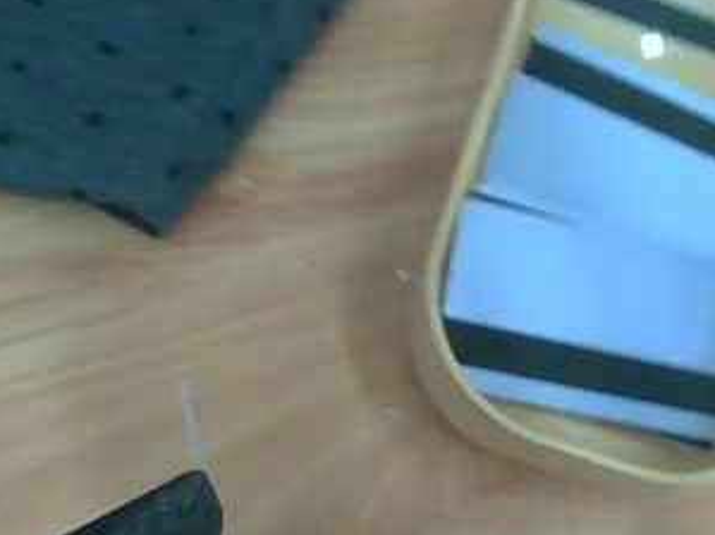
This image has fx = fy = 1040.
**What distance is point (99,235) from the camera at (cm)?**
29.2 cm

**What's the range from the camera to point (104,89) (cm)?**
27.9 cm

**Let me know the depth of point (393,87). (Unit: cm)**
31.6 cm

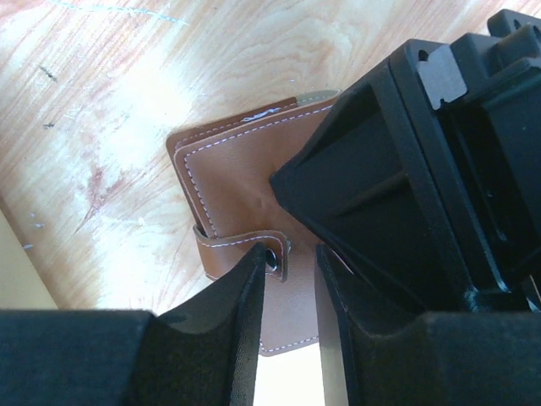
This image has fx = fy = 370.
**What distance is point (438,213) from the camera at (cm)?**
6.6 cm

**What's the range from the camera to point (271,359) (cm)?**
20.6 cm

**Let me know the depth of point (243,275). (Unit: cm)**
10.7 cm

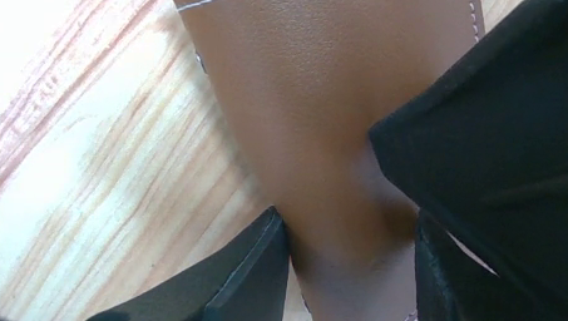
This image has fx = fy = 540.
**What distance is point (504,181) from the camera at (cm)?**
8.8 cm

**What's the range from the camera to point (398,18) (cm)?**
12.4 cm

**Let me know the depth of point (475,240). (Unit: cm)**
9.8 cm

